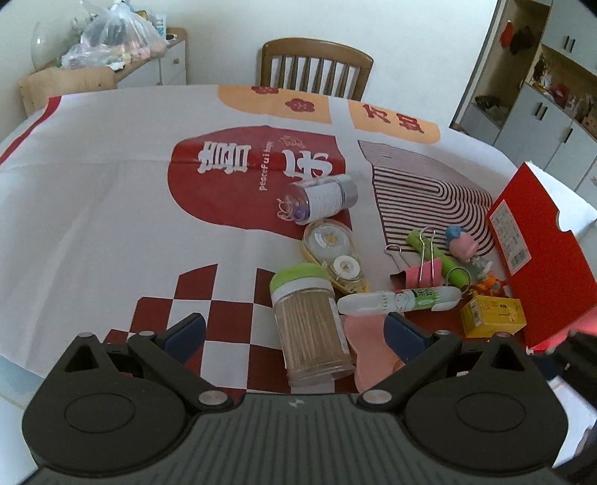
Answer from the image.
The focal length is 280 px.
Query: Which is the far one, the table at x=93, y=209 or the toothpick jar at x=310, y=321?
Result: Of the table at x=93, y=209 and the toothpick jar at x=310, y=321, the one sitting further away is the table.
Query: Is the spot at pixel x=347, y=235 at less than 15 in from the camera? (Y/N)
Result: Y
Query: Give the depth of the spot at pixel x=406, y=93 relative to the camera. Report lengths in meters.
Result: The depth of the spot at pixel x=406, y=93 is 1.078 m.
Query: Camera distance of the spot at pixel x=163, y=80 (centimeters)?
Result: Looking through the camera, the spot at pixel x=163, y=80 is about 74.4 cm away.
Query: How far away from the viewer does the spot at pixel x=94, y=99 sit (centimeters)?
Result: In this image, the depth of the spot at pixel x=94, y=99 is roughly 41.5 cm.
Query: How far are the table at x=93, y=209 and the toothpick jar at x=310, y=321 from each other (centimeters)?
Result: The estimated distance from the toothpick jar at x=310, y=321 to the table at x=93, y=209 is 26.1 cm.
